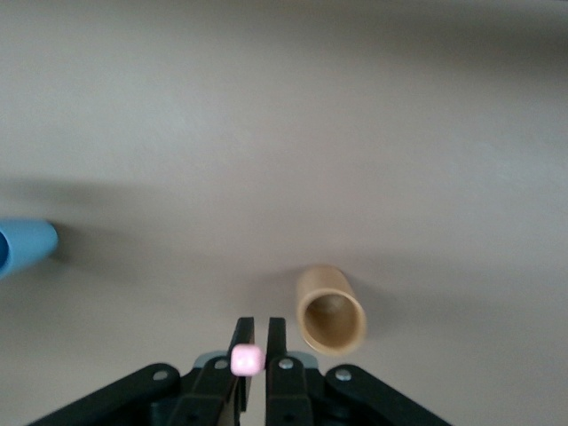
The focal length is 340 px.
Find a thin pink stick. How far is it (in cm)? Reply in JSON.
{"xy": [246, 358], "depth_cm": 12.0}
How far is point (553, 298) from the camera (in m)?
0.51
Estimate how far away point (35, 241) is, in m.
0.47
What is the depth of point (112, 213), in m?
0.52
